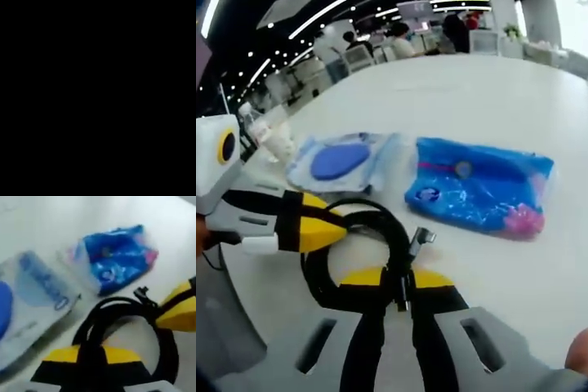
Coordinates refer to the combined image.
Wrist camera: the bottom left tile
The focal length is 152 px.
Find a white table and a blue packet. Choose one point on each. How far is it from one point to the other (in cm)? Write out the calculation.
White table: pixel (34, 207), depth ≈ 33.7 cm
Blue packet: pixel (117, 257), depth ≈ 20.7 cm
Difference across the image ≈ 23.8 cm
Depth difference = 33.7 − 20.7 = 13.0 cm
Total distance = √(difference across the image² + depth difference²) = √(23.8² + 13.0²) = 27.1 cm
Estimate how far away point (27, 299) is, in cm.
14.6
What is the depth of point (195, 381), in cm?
10.8
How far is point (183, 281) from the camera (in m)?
0.22
